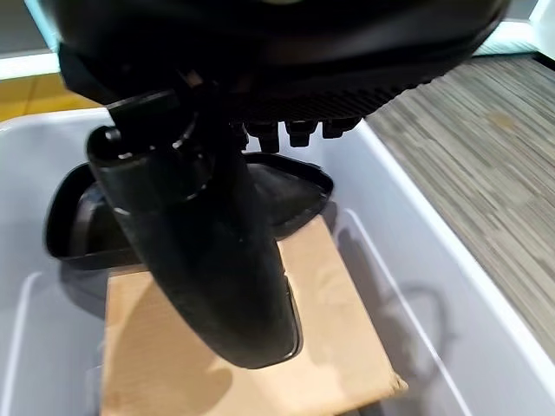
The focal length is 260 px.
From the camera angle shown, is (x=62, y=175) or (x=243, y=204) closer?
(x=243, y=204)

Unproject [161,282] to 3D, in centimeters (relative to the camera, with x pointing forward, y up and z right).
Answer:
(7.1, -1.8, -3.2)

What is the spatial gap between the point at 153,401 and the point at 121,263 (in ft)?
0.435

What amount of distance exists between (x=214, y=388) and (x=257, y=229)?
0.213 m

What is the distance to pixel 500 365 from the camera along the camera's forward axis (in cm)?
18.6

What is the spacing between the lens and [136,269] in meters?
0.280

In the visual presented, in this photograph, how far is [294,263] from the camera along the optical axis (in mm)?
293

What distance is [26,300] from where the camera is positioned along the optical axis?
285 mm

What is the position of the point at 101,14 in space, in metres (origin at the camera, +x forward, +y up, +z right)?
(0.041, 0.032, -0.028)

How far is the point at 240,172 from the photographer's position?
0.218 feet

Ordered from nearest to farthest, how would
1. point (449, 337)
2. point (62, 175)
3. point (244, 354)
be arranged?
point (244, 354) < point (449, 337) < point (62, 175)

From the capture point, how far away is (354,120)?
0.296 feet

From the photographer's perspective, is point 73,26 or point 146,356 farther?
point 146,356

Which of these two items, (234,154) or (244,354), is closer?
(234,154)

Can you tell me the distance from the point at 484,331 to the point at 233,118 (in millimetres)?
238

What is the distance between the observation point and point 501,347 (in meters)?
0.186

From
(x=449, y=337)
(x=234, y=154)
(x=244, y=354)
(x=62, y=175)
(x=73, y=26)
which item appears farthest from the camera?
(x=62, y=175)

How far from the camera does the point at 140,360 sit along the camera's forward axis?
235 mm

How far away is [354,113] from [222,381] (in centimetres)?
24.1

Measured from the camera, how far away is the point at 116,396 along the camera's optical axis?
0.721 feet

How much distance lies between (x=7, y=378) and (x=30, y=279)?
0.337 ft

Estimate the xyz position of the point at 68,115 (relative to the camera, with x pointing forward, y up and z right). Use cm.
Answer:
(27.8, 10.6, -22.2)
